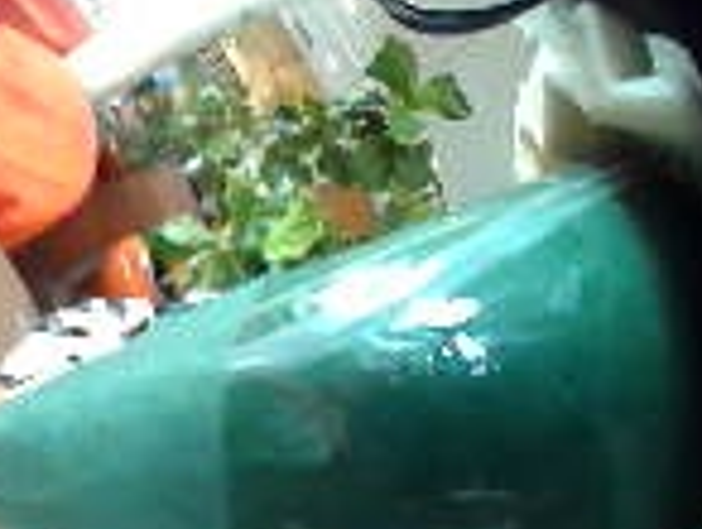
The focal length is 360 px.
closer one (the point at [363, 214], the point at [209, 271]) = point at [209, 271]
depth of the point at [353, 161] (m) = 1.83
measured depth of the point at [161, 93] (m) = 3.75
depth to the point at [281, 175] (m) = 2.36
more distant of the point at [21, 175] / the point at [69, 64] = point at [69, 64]
